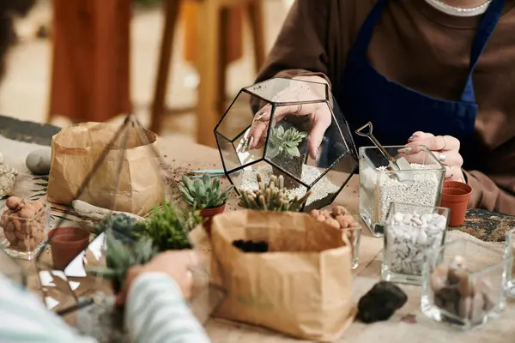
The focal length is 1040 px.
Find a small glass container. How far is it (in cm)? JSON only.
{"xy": [464, 284], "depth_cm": 128.1}
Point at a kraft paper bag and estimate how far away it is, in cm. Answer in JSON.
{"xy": [284, 273], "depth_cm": 125.5}
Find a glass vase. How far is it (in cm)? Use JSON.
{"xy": [391, 185], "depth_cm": 149.5}
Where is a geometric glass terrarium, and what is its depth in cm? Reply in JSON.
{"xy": [288, 139], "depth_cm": 158.9}
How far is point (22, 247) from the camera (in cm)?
144.3
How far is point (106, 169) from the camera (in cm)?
151.8
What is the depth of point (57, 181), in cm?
156.7
